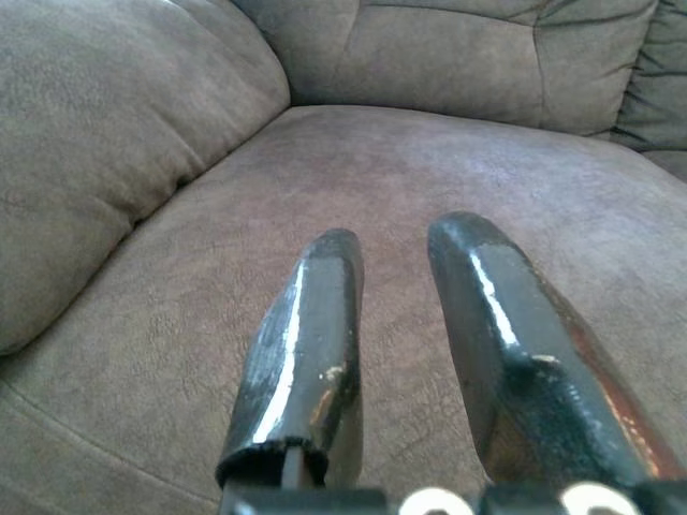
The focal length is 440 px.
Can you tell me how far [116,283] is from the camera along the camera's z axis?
25.3 cm

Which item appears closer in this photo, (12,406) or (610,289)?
(12,406)

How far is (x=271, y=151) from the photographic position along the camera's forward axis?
39.2 centimetres

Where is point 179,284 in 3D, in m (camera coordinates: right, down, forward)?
(-0.095, 0.021, 0.252)

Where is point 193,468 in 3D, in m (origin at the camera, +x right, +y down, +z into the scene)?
(-0.071, 0.105, 0.204)

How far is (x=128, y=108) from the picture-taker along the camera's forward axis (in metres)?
0.30

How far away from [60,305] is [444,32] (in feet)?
1.65

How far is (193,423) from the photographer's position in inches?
8.23

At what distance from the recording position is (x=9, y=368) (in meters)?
0.22

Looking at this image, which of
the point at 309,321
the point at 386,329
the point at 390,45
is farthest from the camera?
the point at 390,45

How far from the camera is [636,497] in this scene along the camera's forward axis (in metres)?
0.05

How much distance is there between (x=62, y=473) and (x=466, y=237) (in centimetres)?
23.7

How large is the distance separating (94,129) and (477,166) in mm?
290

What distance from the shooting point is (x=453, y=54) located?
529mm

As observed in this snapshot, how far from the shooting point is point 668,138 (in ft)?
1.80

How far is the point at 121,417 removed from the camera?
8.32 inches

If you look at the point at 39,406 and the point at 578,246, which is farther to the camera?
the point at 578,246

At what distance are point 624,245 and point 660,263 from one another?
0.02 meters

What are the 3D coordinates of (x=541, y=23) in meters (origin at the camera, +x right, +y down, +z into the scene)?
(0.247, -0.280, 0.527)

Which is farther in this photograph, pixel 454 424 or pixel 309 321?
pixel 454 424

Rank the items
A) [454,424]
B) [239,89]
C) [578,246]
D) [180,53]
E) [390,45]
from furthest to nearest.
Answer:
[390,45]
[239,89]
[180,53]
[578,246]
[454,424]

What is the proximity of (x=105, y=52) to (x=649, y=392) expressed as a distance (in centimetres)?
40.0

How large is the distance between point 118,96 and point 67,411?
0.20m
